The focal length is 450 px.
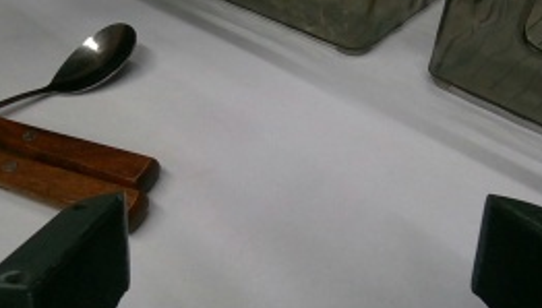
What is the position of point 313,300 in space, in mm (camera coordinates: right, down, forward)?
(13, 46, 138)

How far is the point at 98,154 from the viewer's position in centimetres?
17.7

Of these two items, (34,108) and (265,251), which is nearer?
(265,251)

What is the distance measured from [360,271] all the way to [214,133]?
0.291ft

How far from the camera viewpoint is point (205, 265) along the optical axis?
0.150 meters

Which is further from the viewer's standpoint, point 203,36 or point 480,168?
point 203,36

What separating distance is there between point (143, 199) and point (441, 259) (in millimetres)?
105

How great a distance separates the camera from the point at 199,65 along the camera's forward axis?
23.6cm

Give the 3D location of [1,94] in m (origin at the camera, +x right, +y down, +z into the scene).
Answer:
(-0.140, -0.031, 0.230)

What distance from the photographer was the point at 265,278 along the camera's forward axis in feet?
0.477

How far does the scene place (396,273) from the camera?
0.471 ft

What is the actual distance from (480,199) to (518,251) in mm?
93

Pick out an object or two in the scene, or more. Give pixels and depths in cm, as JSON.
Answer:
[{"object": "knife", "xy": [40, 185], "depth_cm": 16.8}]

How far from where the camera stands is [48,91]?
0.224 metres

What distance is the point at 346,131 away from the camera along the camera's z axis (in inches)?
7.59

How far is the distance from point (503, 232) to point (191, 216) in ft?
0.365

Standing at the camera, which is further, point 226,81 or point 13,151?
point 226,81

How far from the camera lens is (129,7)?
28.7 centimetres
